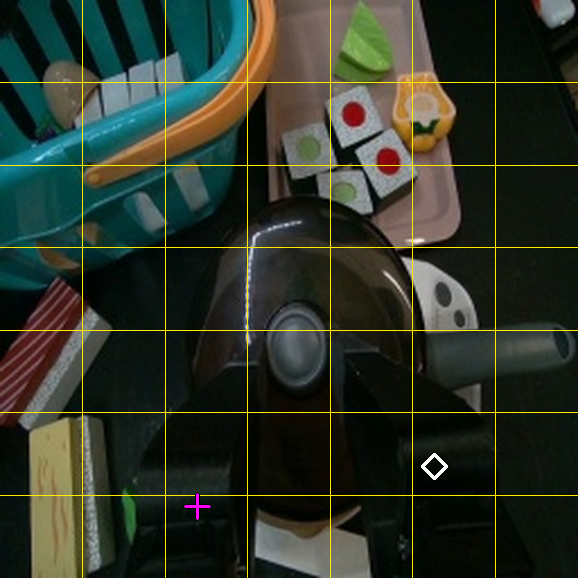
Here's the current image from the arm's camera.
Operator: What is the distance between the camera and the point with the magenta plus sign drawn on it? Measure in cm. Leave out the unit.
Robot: 7
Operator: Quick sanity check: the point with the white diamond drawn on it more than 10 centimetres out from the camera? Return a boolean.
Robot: False
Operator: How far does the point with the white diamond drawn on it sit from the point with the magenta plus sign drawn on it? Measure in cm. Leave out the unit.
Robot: 5
